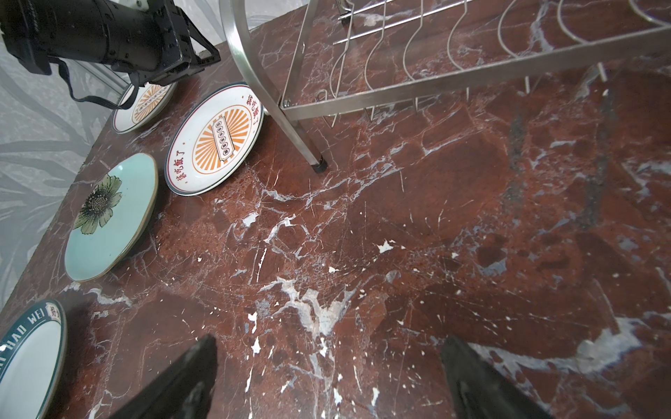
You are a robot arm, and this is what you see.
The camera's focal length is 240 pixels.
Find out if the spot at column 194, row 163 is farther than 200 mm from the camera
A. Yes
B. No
A
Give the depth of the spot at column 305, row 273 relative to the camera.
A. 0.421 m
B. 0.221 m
B
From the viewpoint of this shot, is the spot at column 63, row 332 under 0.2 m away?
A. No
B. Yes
A
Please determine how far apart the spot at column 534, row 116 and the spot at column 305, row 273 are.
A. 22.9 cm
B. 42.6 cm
A
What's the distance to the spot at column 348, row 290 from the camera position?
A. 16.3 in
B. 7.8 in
B
